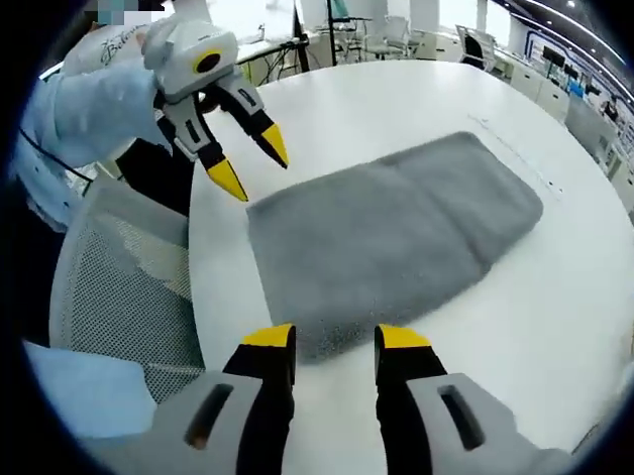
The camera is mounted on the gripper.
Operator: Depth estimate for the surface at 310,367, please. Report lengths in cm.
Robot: 16.2 centimeters, roughly.
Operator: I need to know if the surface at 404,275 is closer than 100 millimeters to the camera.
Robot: nope
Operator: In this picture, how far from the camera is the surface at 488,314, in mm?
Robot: It's roughly 149 millimeters from the lens.
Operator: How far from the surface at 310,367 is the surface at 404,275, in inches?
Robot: Estimated: 4.6 inches.
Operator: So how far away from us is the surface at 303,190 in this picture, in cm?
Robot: Roughly 23.9 centimeters from the viewpoint.
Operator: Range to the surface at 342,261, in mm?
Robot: It's roughly 189 millimeters from the lens.
